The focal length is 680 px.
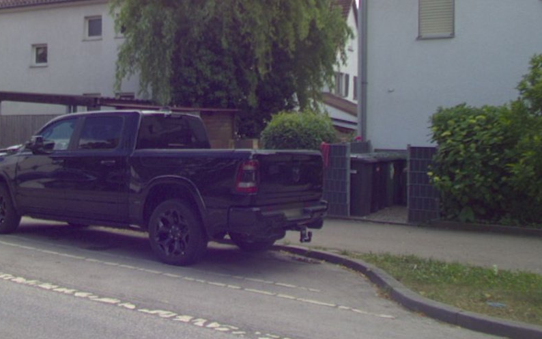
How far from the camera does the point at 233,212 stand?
26.2ft

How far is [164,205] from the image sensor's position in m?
8.41

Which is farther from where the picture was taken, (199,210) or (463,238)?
(463,238)

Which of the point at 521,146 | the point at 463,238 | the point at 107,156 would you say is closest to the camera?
the point at 107,156

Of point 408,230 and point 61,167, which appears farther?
point 408,230

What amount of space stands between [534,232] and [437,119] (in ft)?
7.82

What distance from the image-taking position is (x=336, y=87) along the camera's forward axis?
20795 mm

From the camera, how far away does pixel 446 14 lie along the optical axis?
584 inches

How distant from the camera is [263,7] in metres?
18.4

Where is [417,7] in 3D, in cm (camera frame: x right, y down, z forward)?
(302, -334, 1500)

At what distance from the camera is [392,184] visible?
14.2m

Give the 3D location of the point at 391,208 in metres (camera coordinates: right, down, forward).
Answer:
(2.29, 0.72, 14.16)

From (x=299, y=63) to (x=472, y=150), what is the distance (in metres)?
9.93

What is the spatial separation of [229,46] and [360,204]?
720cm

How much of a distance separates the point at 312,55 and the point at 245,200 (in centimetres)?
1373

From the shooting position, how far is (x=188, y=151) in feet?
27.6

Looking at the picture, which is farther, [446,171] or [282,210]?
[446,171]

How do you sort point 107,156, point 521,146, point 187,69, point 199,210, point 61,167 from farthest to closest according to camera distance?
point 187,69
point 521,146
point 61,167
point 107,156
point 199,210

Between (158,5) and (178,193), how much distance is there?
9570mm

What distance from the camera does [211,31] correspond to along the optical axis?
58.3 feet

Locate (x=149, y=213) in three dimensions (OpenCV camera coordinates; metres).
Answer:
(-1.56, 0.55, 8.63)

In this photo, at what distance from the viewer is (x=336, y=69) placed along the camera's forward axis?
1958 centimetres

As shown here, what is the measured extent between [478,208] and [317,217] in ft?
11.5
